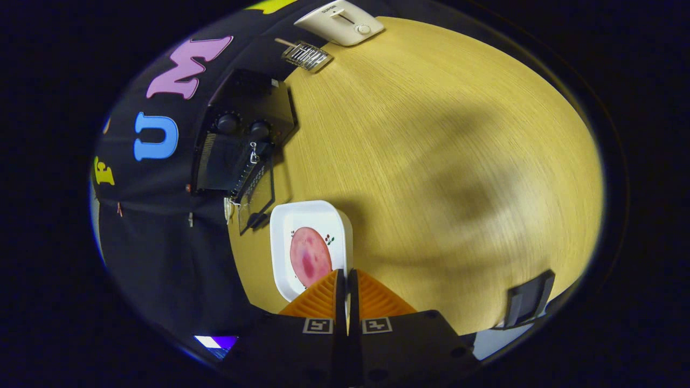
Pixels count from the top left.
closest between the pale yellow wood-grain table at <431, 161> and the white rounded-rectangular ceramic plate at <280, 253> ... pale yellow wood-grain table
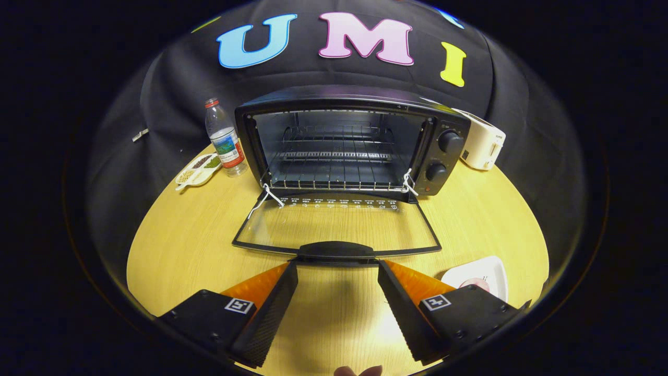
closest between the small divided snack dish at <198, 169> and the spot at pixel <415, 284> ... spot at pixel <415, 284>
